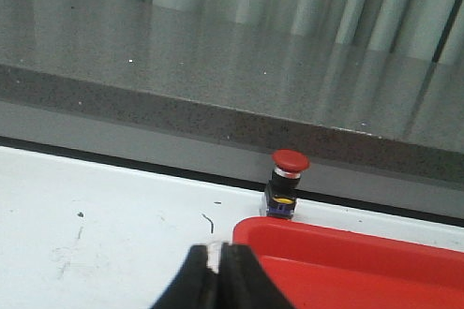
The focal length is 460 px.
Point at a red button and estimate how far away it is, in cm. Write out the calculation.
Position in the image: (289, 160)
Endpoints: (274, 160), (308, 160)
Size in the image = 308 - 274 = 34 px
Actual size: about 3.6 cm
Distance = focal length * actual size / size in the image = 460 * 3.6 / 34 = 48.7 cm
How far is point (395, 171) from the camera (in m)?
0.54
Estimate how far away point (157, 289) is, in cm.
36.8
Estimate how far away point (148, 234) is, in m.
0.43
